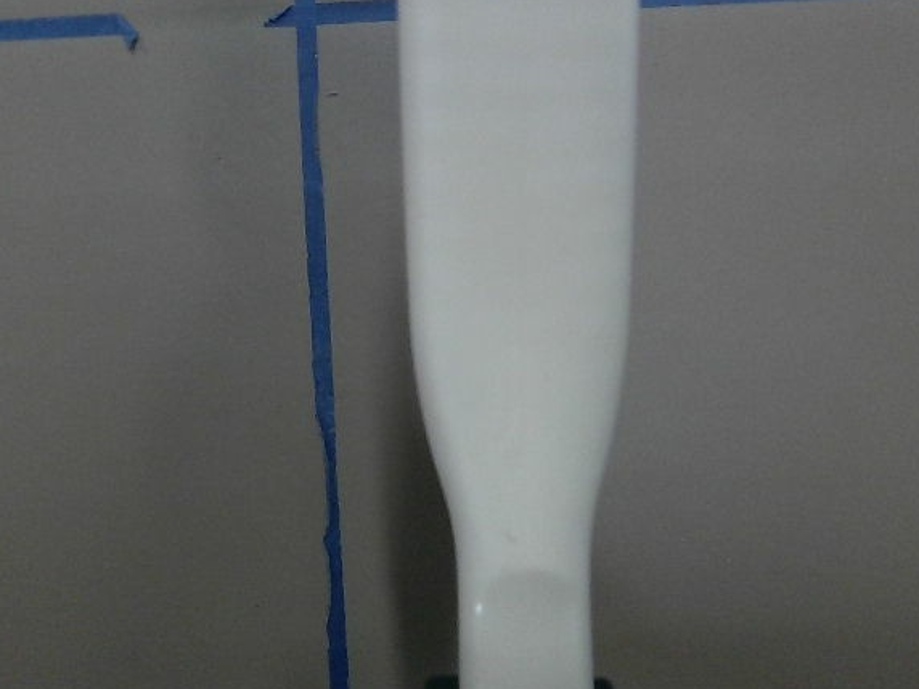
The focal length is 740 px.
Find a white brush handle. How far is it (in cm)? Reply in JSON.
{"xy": [516, 28], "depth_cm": 12.8}
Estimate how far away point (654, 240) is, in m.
0.361
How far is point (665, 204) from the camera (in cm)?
35.9
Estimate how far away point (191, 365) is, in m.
0.370
